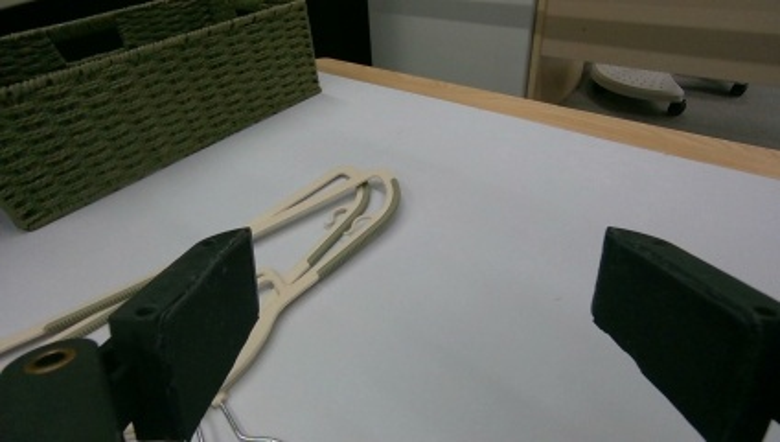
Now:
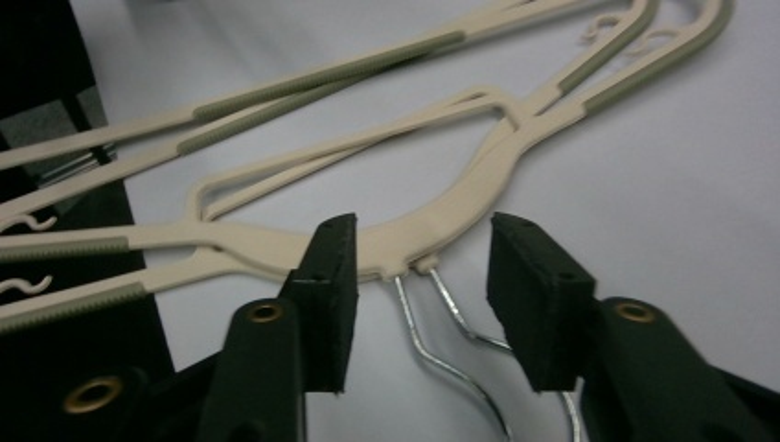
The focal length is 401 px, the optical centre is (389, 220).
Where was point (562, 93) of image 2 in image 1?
[309, 265]
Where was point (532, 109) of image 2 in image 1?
[289, 280]
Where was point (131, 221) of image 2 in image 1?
out of view
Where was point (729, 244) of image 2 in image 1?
[389, 341]
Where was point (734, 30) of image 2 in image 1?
[407, 208]
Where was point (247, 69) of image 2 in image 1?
[92, 283]
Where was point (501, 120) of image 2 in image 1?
[272, 290]
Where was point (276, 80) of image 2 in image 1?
[115, 290]
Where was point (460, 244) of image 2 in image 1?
[240, 380]
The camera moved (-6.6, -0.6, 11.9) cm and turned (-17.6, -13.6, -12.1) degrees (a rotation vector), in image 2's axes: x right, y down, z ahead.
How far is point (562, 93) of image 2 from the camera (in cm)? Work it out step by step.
Same point in image 1: (309, 265)
Lens distortion: small
Corrected for the turn = (309, 265) rotated by (17.6, 13.6, 12.1) degrees = (410, 134)
Shift in x = 410 - 562 = -152 px
Pixels from centre = 410 - 389 = 21 px
Depth = (focal length × move right - pixels from centre × move ahead) / shift = (401 × (-6.6) - 21 × 11.9) / (-152) = (-2646.6 - 249.9) / (-152) = -2896.5 / (-152) = 19.1 cm
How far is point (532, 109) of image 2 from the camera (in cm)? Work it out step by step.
Same point in image 1: (289, 280)
Lens distortion: small
Corrected for the turn = (289, 280) rotated by (17.6, 13.6, 12.1) degrees = (389, 144)
Shift in x = 389 - 532 = -143 px
Pixels from centre = 389 - 389 = 0 px
Depth = (focal length × move right - pixels from centre × move ahead) / shift = (401 × (-6.6) - 0 × 11.9) / (-143) = (-2646.6 - 0) / (-143) = -2646.6 / (-143) = 18.5 cm
